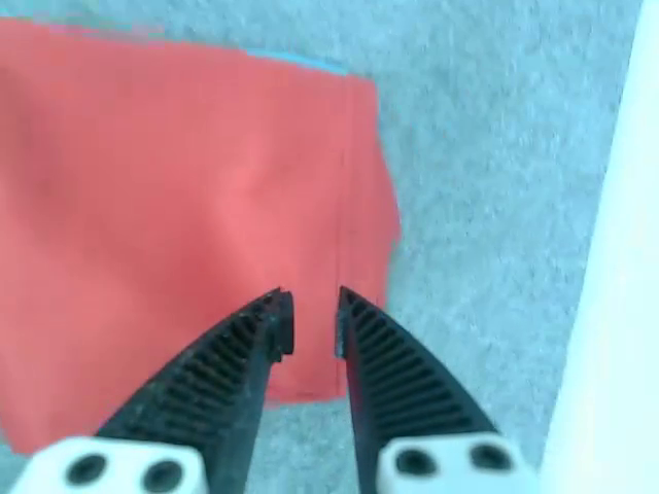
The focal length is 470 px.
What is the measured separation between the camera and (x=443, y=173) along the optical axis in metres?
0.27

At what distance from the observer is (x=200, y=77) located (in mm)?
194

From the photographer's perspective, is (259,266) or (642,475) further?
(642,475)

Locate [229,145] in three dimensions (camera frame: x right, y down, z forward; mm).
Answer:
(-41, -41, 200)

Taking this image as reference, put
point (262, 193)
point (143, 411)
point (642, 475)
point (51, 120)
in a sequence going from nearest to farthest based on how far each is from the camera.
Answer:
point (143, 411) → point (51, 120) → point (262, 193) → point (642, 475)

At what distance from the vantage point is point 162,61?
0.616 feet

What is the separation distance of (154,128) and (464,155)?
0.18m

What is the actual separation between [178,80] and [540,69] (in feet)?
0.74

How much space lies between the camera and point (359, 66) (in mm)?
245

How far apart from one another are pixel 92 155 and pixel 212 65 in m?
0.06

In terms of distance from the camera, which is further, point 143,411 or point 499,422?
point 499,422

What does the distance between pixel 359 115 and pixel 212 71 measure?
0.240 feet

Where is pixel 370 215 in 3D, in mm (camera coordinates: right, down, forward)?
(24, -13, 242)

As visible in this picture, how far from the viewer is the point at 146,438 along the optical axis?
0.08 metres

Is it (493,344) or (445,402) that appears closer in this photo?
(445,402)

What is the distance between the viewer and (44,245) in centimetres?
18.2

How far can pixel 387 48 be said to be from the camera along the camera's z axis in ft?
0.82

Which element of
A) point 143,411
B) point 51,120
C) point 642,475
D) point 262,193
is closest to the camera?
point 143,411

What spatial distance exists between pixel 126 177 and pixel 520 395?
0.925ft

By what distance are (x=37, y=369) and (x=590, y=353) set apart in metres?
0.34

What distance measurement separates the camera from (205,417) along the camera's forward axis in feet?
0.28

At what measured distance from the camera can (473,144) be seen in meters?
0.28

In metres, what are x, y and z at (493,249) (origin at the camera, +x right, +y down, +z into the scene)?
(0.107, 0.005, 0.296)
